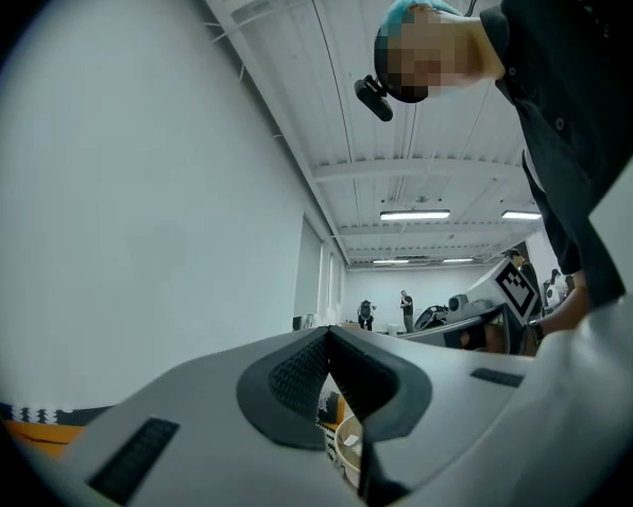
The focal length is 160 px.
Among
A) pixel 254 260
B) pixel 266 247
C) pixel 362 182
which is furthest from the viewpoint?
pixel 362 182

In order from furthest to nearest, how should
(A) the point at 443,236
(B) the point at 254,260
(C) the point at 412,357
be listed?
(A) the point at 443,236 > (B) the point at 254,260 > (C) the point at 412,357

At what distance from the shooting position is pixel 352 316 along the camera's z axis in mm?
4857

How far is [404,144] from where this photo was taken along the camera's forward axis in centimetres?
146.7

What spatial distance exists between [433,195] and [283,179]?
240.1cm

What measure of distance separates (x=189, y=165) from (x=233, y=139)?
17.28 inches

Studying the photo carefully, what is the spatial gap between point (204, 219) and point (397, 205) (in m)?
2.89

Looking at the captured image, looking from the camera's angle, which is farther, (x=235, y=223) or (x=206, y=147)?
(x=235, y=223)

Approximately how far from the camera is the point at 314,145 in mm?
1675

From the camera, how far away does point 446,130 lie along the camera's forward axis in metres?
1.14

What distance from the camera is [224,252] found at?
922 mm

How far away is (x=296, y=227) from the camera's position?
6.497 ft

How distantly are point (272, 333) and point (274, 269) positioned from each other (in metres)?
0.59

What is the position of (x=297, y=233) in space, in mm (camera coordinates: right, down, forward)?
(-235, -254, 1995)

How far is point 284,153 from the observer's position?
5.374 feet

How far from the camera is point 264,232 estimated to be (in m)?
1.34

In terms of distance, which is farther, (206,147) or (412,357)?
(206,147)

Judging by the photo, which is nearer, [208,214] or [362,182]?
[208,214]

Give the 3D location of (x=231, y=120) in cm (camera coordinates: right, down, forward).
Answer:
(-62.5, -93.7, 86.4)

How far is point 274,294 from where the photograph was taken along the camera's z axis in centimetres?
145.0

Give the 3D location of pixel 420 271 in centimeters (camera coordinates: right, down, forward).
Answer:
(334.7, 61.4, 460.3)

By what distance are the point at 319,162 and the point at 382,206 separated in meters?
1.49

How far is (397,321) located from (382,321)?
0.48m
